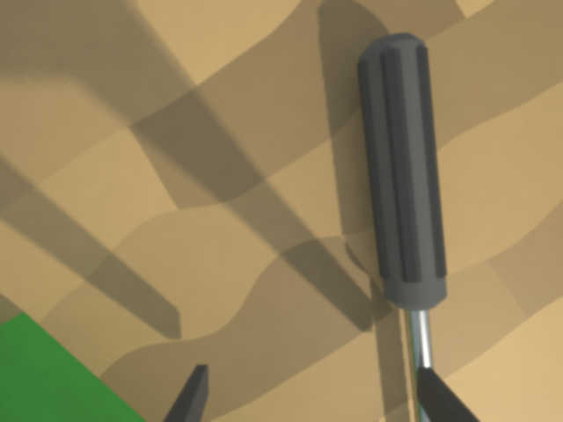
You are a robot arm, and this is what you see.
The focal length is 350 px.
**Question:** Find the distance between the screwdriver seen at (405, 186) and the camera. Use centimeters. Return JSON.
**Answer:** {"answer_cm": 9.5}

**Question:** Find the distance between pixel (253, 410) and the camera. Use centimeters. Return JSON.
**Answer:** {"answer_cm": 12.1}

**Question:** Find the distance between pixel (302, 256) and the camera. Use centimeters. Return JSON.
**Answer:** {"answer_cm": 11.6}

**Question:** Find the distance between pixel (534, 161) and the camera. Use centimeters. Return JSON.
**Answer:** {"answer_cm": 11.6}

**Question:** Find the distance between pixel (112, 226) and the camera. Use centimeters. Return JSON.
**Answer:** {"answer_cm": 11.3}

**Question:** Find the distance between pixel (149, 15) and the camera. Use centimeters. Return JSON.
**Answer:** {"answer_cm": 10.7}

